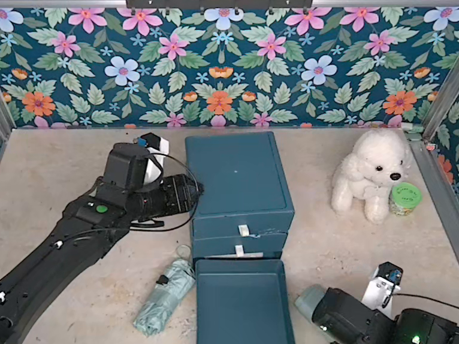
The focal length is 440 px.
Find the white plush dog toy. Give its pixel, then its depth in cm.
(380, 159), 92.5 cm
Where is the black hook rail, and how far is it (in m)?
(239, 2), 0.936 m
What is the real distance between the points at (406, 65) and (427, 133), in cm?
24.9
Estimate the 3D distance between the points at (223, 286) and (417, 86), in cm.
74.2
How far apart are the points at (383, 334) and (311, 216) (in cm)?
48.0
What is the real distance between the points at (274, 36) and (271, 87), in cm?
15.4
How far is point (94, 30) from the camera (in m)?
1.03
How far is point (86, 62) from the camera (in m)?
1.09
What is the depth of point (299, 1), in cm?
93.7
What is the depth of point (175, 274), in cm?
89.8
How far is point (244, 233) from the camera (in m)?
0.80
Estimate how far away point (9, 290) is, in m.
0.48
